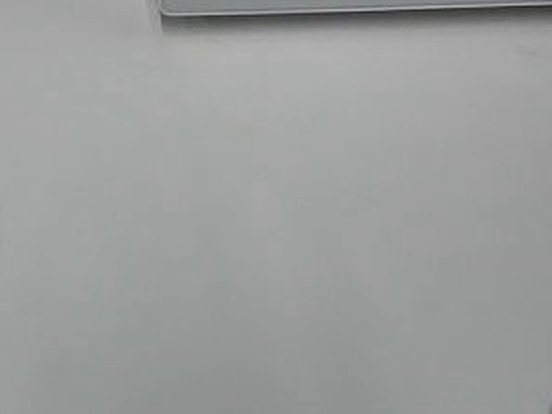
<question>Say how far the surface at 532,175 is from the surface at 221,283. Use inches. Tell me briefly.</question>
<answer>I get 7 in.</answer>
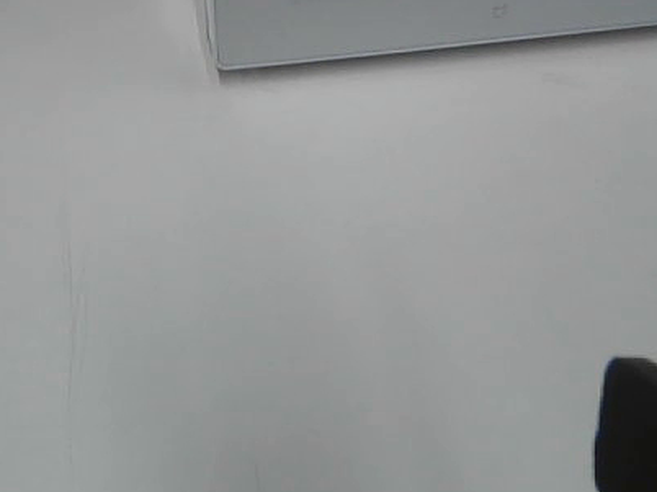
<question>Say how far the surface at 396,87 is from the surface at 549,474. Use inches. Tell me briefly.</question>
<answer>I get 10 in.</answer>
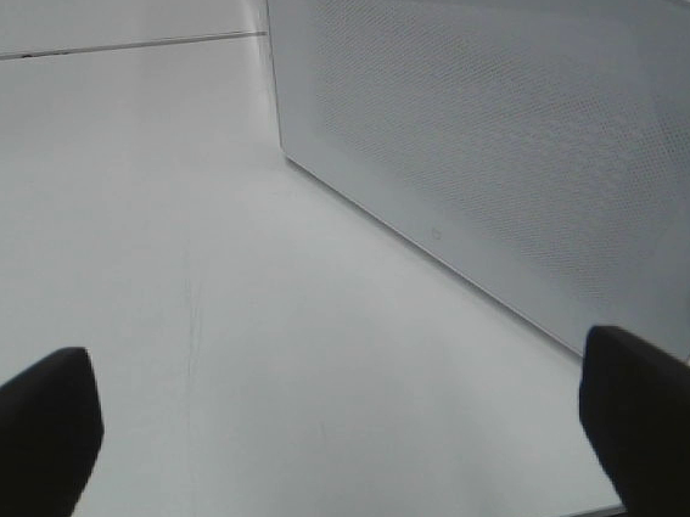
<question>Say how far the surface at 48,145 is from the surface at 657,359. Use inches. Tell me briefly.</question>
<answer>I get 23 in.</answer>
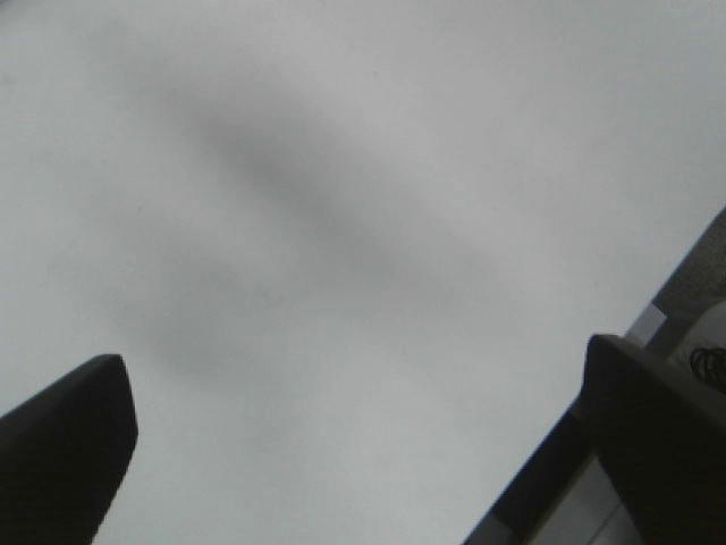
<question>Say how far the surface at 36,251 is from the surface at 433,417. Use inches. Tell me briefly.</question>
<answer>I get 8 in.</answer>
